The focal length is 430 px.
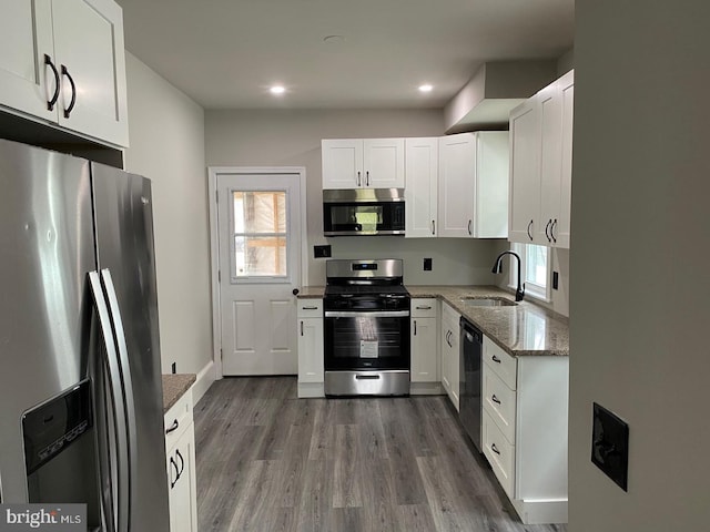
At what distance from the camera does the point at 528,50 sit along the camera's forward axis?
2.73 m

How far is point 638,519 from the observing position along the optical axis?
0.72 metres

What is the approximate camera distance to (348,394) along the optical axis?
12.5 feet

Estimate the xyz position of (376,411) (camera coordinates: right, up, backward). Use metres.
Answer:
(0.18, -1.19, -3.53)

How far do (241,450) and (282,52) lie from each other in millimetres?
2633

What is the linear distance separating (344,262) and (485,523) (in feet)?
8.53

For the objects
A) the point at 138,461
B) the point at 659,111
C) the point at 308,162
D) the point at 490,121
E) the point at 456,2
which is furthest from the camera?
the point at 308,162

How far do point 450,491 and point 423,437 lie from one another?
65cm

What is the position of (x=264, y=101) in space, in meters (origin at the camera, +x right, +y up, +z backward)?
(-0.81, 1.47, -3.87)

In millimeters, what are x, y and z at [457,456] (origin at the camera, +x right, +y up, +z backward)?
(674, -1249, -2840)

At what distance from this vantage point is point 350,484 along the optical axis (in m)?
2.54

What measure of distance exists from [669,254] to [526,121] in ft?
7.53

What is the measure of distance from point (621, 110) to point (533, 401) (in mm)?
1710

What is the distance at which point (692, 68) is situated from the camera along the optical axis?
0.60 meters

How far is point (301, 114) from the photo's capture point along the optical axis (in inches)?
165

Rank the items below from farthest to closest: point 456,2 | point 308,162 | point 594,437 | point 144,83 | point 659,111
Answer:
point 308,162, point 144,83, point 456,2, point 594,437, point 659,111

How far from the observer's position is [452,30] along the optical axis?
2436 mm

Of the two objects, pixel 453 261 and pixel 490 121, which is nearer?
pixel 490 121

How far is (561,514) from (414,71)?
9.42 ft

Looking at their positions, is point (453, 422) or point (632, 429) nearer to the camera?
point (632, 429)

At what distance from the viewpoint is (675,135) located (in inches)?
25.0

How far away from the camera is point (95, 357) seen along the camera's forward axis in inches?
37.0

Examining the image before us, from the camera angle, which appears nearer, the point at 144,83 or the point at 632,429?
the point at 632,429
